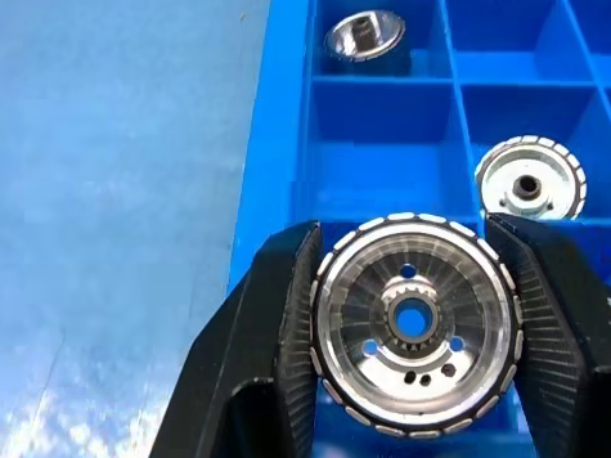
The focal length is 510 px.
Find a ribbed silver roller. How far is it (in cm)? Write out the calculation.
Location: (409, 378)
Edges: (417, 215), (417, 438)
Span in pixels = 438 − 215 = 223 px
Actual span ≈ 3.8 cm
Distance from the camera = focal length × actual span / span in pixels = 510 × 3.8 / 223 = 8.7 cm
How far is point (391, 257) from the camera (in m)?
0.10
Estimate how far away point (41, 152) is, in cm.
19.7
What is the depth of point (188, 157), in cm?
20.0
